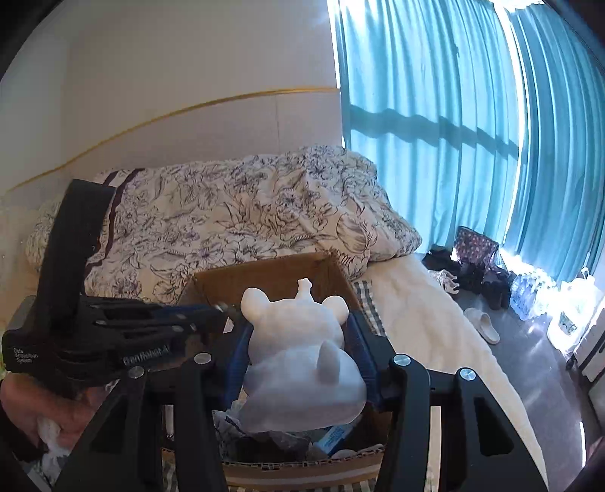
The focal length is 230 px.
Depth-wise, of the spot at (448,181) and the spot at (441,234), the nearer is the spot at (448,181).
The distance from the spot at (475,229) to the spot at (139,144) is 2.44 metres.
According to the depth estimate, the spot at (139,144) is 1.01 metres from the camera.
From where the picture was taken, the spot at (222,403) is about 0.06 metres away.
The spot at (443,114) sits 1.07 metres from the camera.
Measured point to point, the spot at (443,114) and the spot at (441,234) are 0.85 metres apart.
